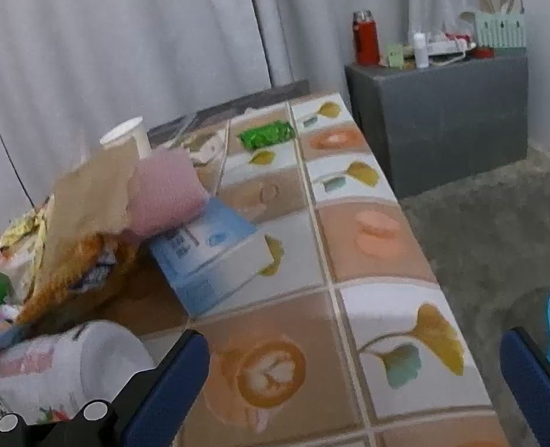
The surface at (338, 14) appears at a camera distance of 1.032 meters.
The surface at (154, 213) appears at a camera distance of 0.257 meters.
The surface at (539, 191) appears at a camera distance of 0.908 meters.
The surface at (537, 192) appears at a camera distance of 0.911 meters.
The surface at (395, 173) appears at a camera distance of 1.045 meters.
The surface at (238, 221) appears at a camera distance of 0.256 meters.
